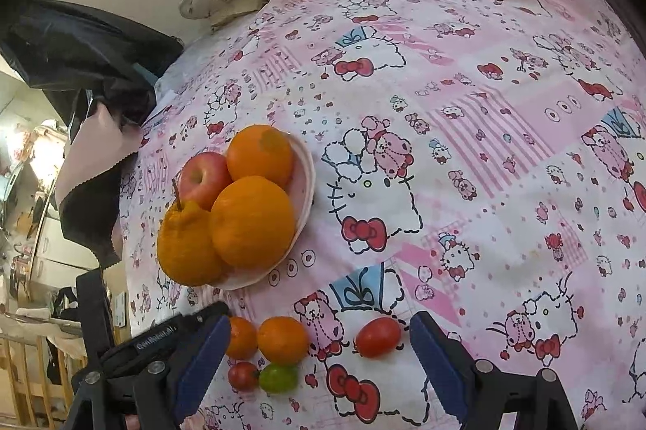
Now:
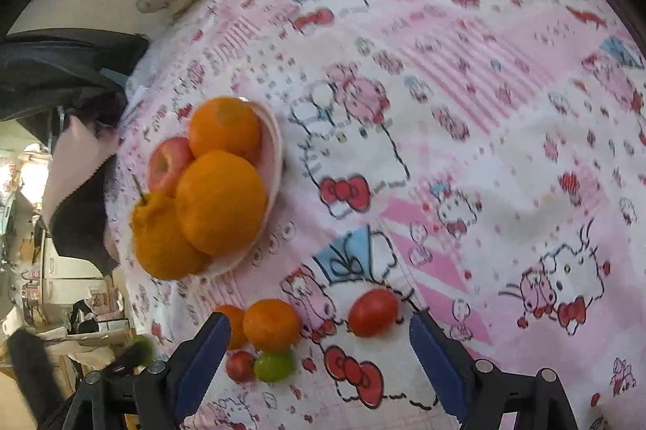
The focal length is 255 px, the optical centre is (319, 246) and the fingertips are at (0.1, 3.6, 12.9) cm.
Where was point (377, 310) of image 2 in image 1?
[382, 335]
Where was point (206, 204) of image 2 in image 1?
[244, 222]
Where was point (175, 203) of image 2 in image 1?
[210, 215]
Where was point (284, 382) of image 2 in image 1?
[284, 394]
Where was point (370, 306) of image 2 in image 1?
[377, 331]
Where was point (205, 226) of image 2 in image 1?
[239, 243]
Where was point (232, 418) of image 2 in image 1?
[223, 425]
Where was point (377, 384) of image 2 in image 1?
[374, 401]
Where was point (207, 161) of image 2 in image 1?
[247, 183]
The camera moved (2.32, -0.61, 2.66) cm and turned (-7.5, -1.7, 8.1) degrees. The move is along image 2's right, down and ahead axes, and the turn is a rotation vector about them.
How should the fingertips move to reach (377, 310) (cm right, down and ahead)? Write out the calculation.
Same point in image 1: (382, 335)
Lens distortion: too large to triangulate
Depth by eye ≈ 15.2 cm
Right of the camera ≈ 3.6 cm
Down from the camera ≈ 4.0 cm
Offset = (right, down, depth) - fingertips = (3.6, 4.0, 15.2) - (0.1, 3.6, 12.9) = (3.5, 0.4, 2.3) cm
Is that point where the fingertips would close? no
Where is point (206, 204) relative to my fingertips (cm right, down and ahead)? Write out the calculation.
Same point in image 1: (244, 222)
Lens distortion: too large to triangulate
Depth by eye ≈ 16.8 cm
Right of the camera ≈ -8.1 cm
Down from the camera ≈ -3.1 cm
Offset = (right, down, depth) - fingertips = (-8.1, -3.1, 16.8) - (0.1, 3.6, 12.9) = (-8.2, -6.7, 3.9) cm
Is that point where the fingertips would close? no
